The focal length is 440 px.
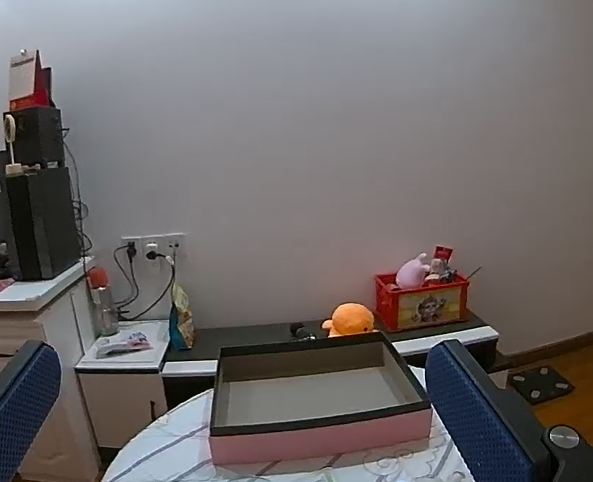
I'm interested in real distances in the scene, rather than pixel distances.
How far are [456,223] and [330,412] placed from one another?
1339mm

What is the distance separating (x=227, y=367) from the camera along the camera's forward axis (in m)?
0.706

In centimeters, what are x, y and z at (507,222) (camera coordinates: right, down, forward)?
(92.9, -7.1, 177.8)

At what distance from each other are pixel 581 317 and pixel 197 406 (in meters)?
2.102

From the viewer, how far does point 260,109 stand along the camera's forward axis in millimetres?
1583

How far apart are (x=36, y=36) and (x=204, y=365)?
1.449 meters

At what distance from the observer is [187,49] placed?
59.51 inches

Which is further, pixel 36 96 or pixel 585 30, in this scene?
pixel 585 30

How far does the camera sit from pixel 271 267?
5.564 ft

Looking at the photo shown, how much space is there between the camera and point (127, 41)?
4.850 feet

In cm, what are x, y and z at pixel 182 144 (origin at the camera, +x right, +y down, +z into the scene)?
(-41.9, -35.8, 157.5)

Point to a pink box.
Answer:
(318,400)

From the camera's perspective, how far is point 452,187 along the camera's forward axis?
67.75 inches

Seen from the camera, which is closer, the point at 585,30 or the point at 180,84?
the point at 180,84

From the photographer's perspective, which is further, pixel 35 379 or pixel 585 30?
pixel 585 30

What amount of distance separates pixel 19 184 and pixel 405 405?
4.226ft

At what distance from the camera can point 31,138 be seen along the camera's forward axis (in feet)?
4.076

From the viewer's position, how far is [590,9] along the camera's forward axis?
5.411ft
